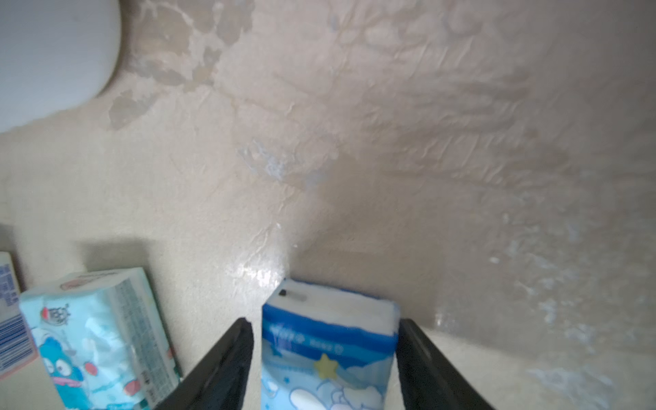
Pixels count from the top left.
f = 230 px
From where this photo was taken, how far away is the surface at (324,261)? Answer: approx. 10.9 cm
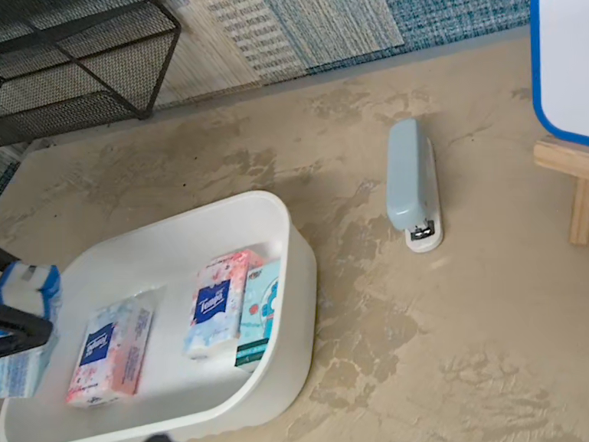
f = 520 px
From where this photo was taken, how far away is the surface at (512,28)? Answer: approx. 48.4 cm
